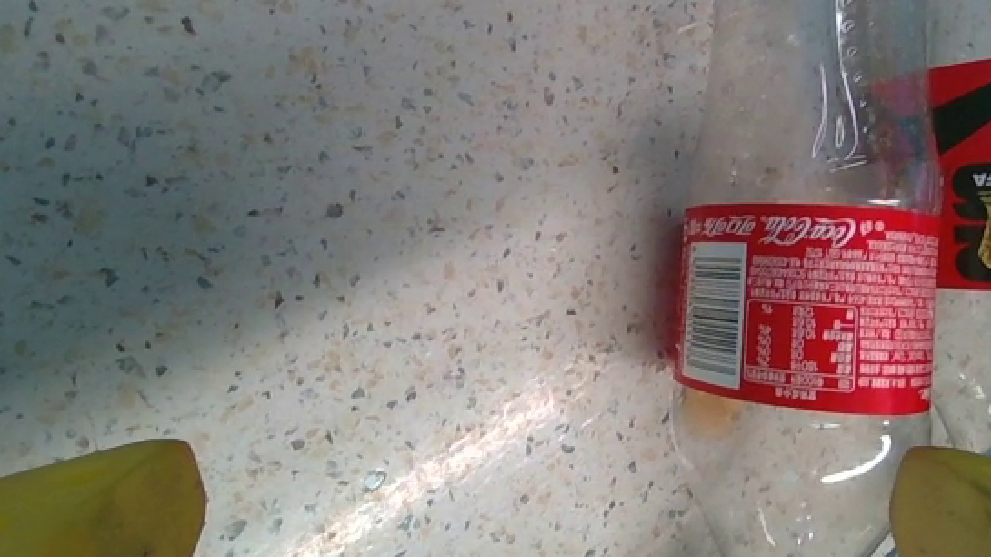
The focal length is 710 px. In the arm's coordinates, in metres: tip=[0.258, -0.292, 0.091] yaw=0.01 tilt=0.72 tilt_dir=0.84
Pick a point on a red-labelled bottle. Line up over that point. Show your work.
Red-labelled bottle: at (804, 315)
Going straight down, the gripper lands at: (370, 384)
Offset right in the image: about 0.081 m
Offset up in the image: about 0.016 m
Image right, in the arm's axes = (cos(yaw), sin(yaw)) = (cos(0.01), sin(0.01)) = (1.000, 0.010)
Image up, in the arm's axes = (-sin(yaw), cos(yaw)) = (-0.010, 1.000)
Move = offset right * image right + offset up * image up = 0.081 * (1.000, 0.010) + 0.016 * (-0.010, 1.000) = (0.081, 0.017) m
New position = tip + move = (0.258, -0.292) + (0.081, 0.017) = (0.339, -0.275) m
Distance to move = sqrt(0.081^2 + 0.017^2) = 0.083 m
Lined up already (within 0.02 m)? 0.083 >= 0.02, so no
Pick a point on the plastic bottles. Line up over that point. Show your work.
Plastic bottles: at (808, 115)
Going straight down, the gripper lands at: (370, 384)
Offset right in the image: about 0.092 m
Offset up in the image: about 0.063 m
Image right, in the arm's axes = (cos(yaw), sin(yaw)) = (cos(0.01), sin(0.01)) = (1.000, 0.010)
Image up, in the arm's axes = (-sin(yaw), cos(yaw)) = (-0.010, 1.000)
Move = offset right * image right + offset up * image up = 0.092 * (1.000, 0.010) + 0.063 * (-0.010, 1.000) = (0.091, 0.064) m
New position = tip + move = (0.258, -0.292) + (0.091, 0.064) = (0.349, -0.228) m
Distance to move = sqrt(0.091^2 + 0.064^2) = 0.111 m
Lined up already (within 0.02 m)? 0.111 >= 0.02, so no
